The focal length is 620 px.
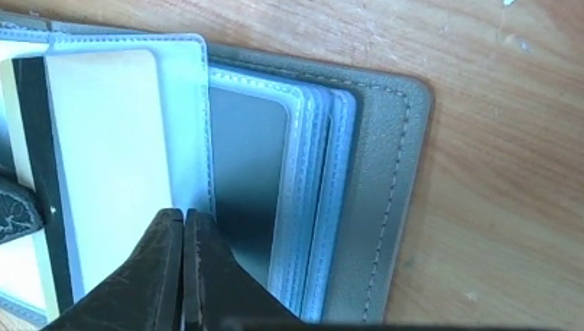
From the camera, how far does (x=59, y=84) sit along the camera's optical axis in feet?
0.51

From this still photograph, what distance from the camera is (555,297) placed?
5.27 inches

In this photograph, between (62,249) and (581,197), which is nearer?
(581,197)

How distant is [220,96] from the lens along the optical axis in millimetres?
143

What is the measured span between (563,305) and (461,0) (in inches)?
2.50

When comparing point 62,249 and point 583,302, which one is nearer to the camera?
point 583,302

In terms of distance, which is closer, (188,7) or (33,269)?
(188,7)

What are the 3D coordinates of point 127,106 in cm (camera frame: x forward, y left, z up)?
(15.1, 4.1, 1.5)

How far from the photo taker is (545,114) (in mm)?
125

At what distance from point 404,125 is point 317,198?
25 millimetres

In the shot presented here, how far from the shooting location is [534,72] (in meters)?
0.12

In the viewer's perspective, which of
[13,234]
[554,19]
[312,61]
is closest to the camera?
[554,19]

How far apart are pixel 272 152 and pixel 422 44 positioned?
39 mm

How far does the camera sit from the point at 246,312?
3.38 inches

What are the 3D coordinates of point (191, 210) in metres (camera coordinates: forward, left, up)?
(0.140, 0.023, -0.010)

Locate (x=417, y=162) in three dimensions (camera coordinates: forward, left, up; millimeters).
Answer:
(137, -25, 1)

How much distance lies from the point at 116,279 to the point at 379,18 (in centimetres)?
7.6

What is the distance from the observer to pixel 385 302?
148mm

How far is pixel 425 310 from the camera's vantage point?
0.481 ft

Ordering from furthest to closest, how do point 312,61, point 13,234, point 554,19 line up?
point 13,234
point 312,61
point 554,19

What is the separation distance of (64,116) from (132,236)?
38mm

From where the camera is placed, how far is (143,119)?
15.1 cm

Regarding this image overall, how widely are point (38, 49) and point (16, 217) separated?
1.91 inches
